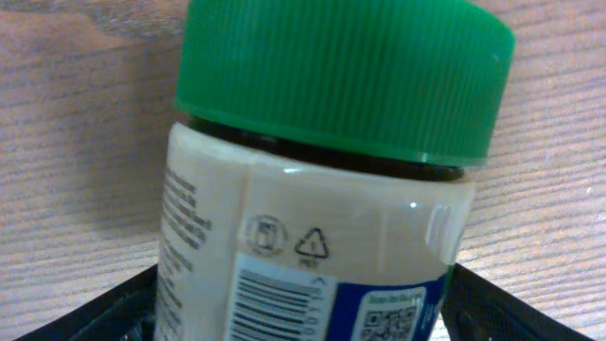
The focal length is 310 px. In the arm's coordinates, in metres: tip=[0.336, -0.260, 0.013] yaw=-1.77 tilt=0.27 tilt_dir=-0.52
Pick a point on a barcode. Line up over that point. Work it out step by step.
Barcode: at (276, 303)
Where the gripper would land: (298, 249)
Gap right in the image: about -0.008 m
Gap up in the image: about 0.017 m, ignoring height (the point only appears below the landing spot because of the viewpoint)
Image right, in the arm's axes = (cos(yaw), sin(yaw)) = (cos(-1.77), sin(-1.77)) = (-0.198, -0.980)
Image up, in the arm's axes = (-sin(yaw), cos(yaw)) = (0.980, -0.198)
Move = gap right * image right + gap up * image up = -0.008 * (-0.198, -0.980) + 0.017 * (0.980, -0.198) = (0.018, 0.004) m
Target = tip + move = (0.336, -0.260) + (0.018, 0.004) = (0.354, -0.256) m
Length of the move = sqrt(0.018^2 + 0.004^2) = 0.018 m
Already lined up (within 0.02 m)? 0.018 < 0.02, so yes
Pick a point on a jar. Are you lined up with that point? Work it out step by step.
Jar: at (312, 238)
Where the gripper would land: (298, 249)
Gap right in the image: about -0.002 m
Gap up in the image: about 0.029 m
Image right, in the arm's axes = (cos(yaw), sin(yaw)) = (cos(-1.77), sin(-1.77)) = (-0.198, -0.980)
Image up, in the arm's axes = (-sin(yaw), cos(yaw)) = (0.980, -0.198)
Move = gap right * image right + gap up * image up = -0.002 * (-0.198, -0.980) + 0.029 * (0.980, -0.198) = (0.029, -0.004) m
Target = tip + move = (0.336, -0.260) + (0.029, -0.004) = (0.365, -0.264) m
Length of the move = sqrt(0.029^2 + (-0.004)^2) = 0.029 m
Lined up (within 0.02 m)? 0.029 >= 0.02, so no
